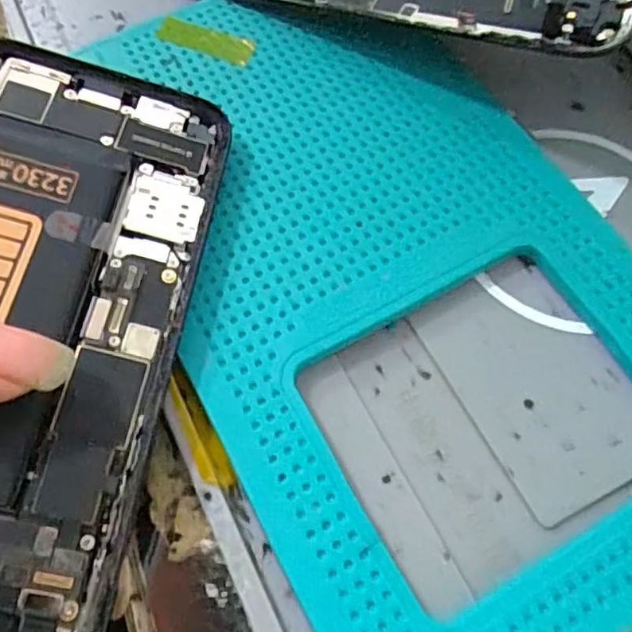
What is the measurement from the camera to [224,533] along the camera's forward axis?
128 millimetres

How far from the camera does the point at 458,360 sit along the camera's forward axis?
14.8cm

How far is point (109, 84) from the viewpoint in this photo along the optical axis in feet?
0.50

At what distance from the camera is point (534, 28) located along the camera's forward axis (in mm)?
151

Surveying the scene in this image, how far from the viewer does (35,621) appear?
0.11m

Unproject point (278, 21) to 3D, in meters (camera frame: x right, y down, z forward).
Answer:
(-0.012, -0.091, 0.181)

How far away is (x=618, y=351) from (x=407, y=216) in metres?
0.06

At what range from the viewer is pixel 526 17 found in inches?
5.88

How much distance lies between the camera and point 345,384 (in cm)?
14.5

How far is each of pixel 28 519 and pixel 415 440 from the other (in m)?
0.08

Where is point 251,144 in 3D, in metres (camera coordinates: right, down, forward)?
(-0.018, -0.048, 0.164)

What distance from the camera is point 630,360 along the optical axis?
146 millimetres

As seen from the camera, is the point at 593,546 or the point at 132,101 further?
the point at 132,101

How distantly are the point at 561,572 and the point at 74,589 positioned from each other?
0.10 m

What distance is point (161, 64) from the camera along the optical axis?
0.586 feet

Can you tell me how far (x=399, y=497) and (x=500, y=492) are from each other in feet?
0.07

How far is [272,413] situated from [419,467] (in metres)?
0.04

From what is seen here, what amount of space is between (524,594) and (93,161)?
13.4 cm

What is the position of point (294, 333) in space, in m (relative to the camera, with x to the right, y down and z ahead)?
(-0.005, 0.004, 0.143)

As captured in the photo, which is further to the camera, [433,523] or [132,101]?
[132,101]

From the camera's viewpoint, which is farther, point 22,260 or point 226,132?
point 226,132
